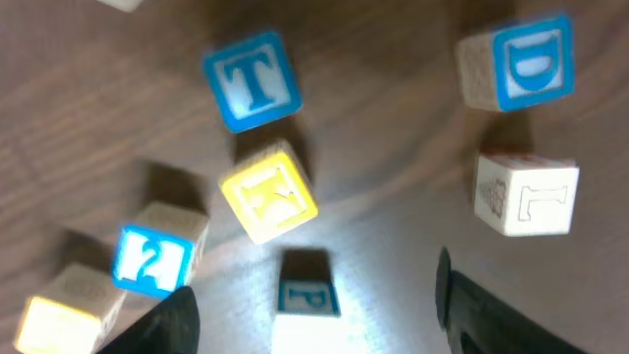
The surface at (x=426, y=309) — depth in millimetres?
It's about 201 millimeters away.
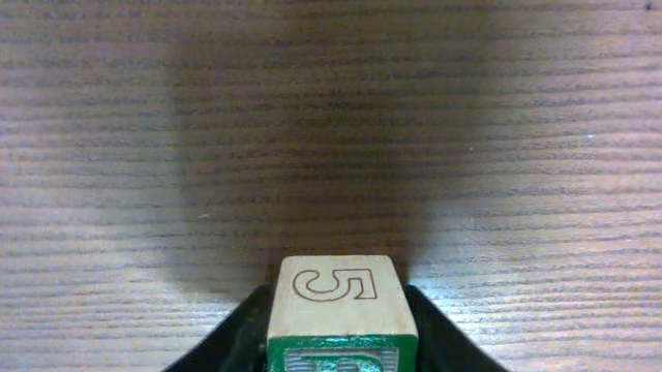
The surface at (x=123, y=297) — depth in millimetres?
It's about 95 millimeters away.
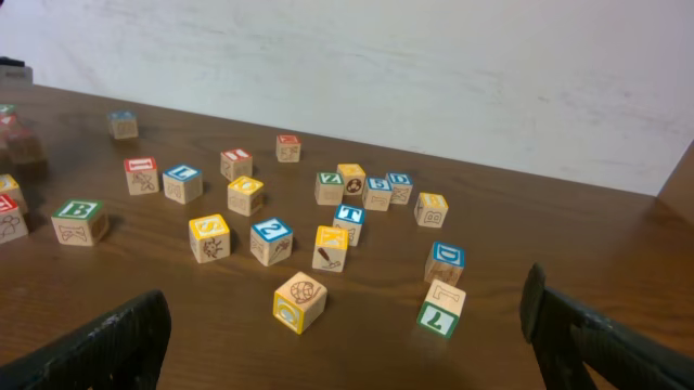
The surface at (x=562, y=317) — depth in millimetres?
It's about 80 millimeters away.
